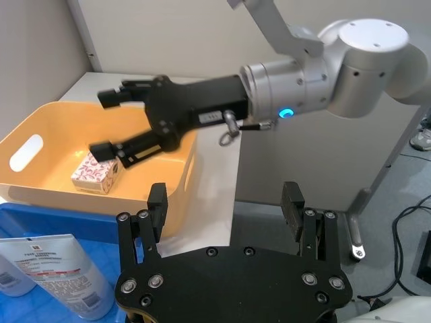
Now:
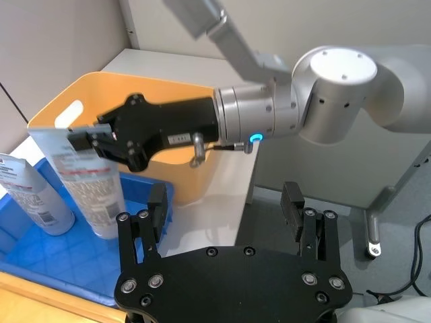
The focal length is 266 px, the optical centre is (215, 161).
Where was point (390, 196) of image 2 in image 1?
[367, 198]
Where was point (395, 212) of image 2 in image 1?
[372, 212]
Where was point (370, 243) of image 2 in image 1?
[354, 246]
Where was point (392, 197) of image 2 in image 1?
[368, 198]
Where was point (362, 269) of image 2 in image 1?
[349, 273]
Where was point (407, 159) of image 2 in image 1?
[379, 161]
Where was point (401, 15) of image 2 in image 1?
hidden
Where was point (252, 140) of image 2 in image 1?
moved
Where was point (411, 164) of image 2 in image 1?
[383, 165]
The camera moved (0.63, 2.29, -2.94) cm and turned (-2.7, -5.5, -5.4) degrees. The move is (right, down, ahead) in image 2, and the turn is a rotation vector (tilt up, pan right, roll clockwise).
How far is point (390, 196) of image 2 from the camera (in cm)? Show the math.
In image 1: (367, 198)
Lens distortion: small
Corrected for the turn = (367, 198) rotated by (2.7, 5.5, 5.4) degrees = (398, 203)
Parallax in x = 398 - 390 = 8 px, too small to triangulate
Estimated depth ≈ 101.5 cm
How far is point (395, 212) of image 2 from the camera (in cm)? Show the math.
In image 1: (372, 212)
Lens distortion: small
Corrected for the turn = (372, 212) rotated by (2.7, 5.5, 5.4) degrees = (401, 218)
Parallax in x = 401 - 395 = 6 px, too small to triangulate
Estimated depth ≈ 120.3 cm
